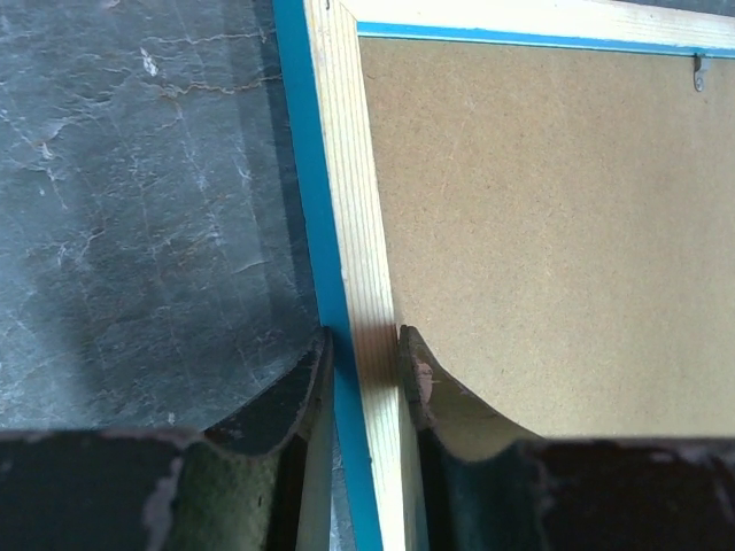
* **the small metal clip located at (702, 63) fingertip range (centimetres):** 21.5
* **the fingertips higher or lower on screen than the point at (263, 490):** higher
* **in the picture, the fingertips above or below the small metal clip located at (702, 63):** below
